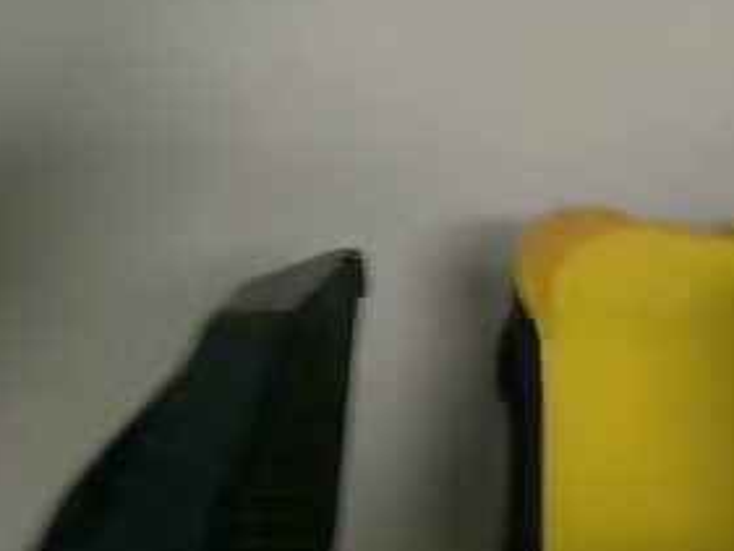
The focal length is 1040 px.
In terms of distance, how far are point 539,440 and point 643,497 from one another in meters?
0.012

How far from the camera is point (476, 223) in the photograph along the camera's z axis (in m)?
0.125

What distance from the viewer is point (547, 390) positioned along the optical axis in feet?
0.334

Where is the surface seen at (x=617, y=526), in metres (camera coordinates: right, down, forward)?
(0.024, 0.024, 0.097)

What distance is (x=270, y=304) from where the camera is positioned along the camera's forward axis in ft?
0.276

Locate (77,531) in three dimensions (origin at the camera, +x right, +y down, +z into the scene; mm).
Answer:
(-18, 16, 68)

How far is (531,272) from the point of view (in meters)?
0.106

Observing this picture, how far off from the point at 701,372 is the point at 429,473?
0.105ft

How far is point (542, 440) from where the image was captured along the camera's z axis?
100mm

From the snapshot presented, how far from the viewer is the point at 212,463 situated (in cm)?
6.9

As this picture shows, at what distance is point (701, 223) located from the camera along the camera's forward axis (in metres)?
0.125

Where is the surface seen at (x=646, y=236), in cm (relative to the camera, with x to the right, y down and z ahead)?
(3.0, -0.4, 10.9)

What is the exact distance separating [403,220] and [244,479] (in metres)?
0.060

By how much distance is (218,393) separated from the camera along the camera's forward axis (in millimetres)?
75

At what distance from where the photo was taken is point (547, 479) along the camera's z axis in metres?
0.099
